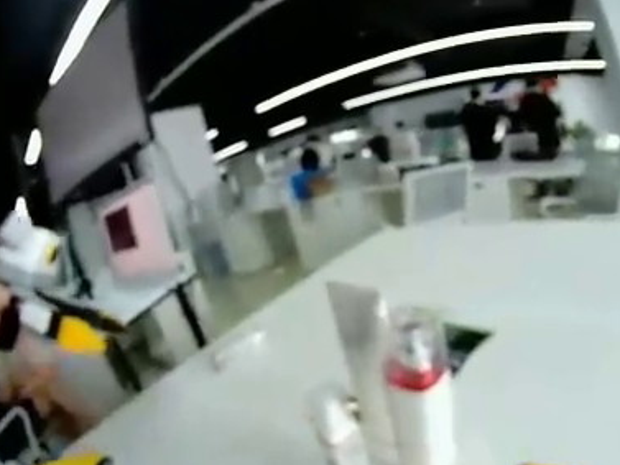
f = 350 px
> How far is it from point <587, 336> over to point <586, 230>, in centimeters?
Straight line: 52.8 cm.
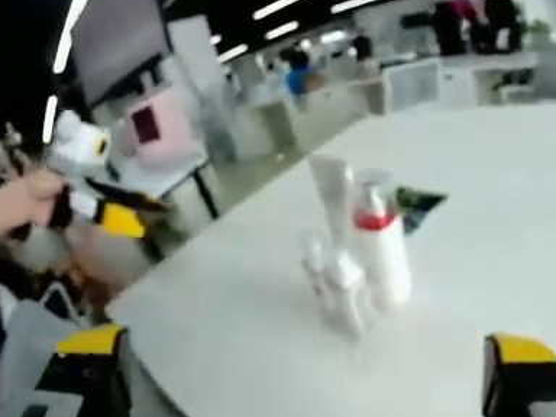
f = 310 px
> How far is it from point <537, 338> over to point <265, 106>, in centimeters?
Straight line: 366.5 cm.
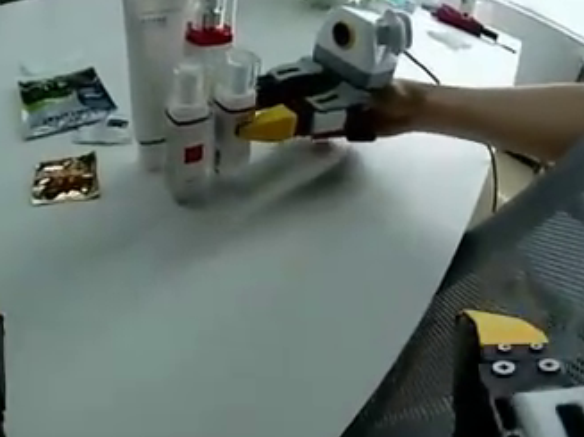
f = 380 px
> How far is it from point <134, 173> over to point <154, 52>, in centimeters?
Straight line: 11.9 cm.
